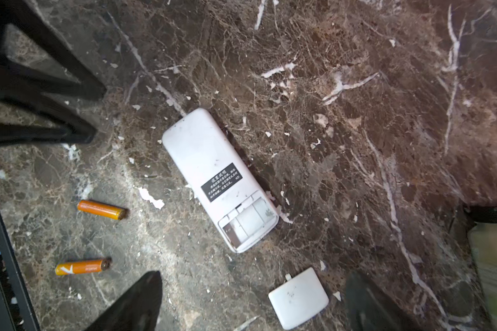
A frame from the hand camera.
<question>Is the small white battery cover located at (300, 299) beyond where the jaws end up after a 0.031 m advance along their pointing direction? Write 1 for yes and 0 for no.</question>
<answer>1</answer>
<question>Gripper needs to face the small white battery cover located at (300, 299). What's the shift across and up/down? Use a full sentence.</question>
<answer>Getting the TCP in line with the small white battery cover located at (300, 299) takes 0.046 m to the right and 0.109 m down.</answer>
